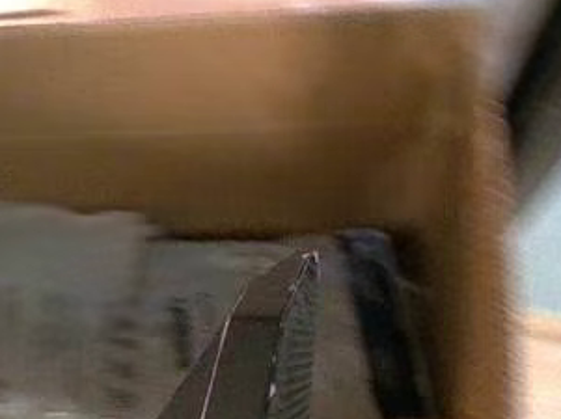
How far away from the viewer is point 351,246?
63.5cm

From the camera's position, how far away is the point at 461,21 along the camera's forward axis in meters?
0.322

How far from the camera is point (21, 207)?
0.523 m

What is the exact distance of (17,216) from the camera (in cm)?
52.9

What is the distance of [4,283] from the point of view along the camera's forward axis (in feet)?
1.863

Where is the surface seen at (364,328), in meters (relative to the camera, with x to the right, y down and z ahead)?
(0.068, 0.095, 0.600)

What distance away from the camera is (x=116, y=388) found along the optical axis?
542 millimetres

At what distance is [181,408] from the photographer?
0.268 feet

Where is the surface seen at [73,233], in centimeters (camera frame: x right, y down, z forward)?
(-13.9, 1.6, 54.4)

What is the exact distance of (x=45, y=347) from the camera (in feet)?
1.789

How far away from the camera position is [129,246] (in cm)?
55.9
